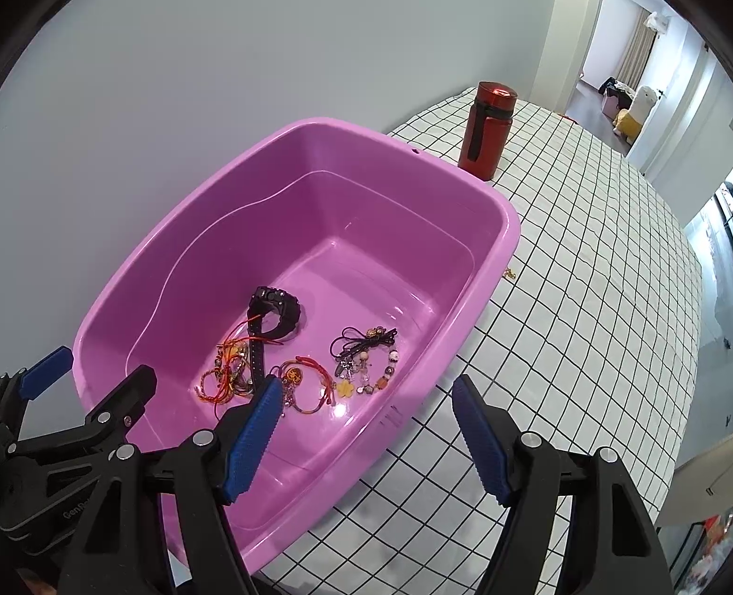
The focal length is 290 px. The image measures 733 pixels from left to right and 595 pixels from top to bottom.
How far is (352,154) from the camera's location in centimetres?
26.9

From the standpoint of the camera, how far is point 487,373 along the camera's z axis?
1.066 feet

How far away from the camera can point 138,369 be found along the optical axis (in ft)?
0.36

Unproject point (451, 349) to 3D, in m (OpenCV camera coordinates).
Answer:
(0.046, 0.028, 0.153)

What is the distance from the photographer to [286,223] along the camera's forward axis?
33.0 centimetres

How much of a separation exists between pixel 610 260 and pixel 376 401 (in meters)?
0.49

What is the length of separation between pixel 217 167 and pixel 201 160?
0.03m

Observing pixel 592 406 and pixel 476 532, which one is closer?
pixel 476 532

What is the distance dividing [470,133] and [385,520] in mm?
562

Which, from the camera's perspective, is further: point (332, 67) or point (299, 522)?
point (332, 67)

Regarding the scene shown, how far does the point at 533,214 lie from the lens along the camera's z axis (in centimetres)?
43.7

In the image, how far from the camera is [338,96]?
15.23 inches

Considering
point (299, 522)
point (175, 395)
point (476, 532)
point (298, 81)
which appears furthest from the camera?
point (298, 81)

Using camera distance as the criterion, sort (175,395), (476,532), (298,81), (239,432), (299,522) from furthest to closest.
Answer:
(298,81) → (175,395) → (476,532) → (299,522) → (239,432)

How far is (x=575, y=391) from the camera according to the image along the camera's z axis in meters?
0.30

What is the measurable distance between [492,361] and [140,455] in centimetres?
35.7

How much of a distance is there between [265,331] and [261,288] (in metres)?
0.06

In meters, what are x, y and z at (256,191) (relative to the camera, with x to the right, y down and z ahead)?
(-0.113, -0.110, 0.268)

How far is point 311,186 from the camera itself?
0.32 meters

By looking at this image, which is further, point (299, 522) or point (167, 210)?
point (167, 210)

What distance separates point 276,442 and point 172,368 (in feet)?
0.50

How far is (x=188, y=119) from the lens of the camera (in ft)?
0.77

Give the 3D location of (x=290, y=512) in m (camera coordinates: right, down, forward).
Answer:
(-0.039, 0.109, 0.114)
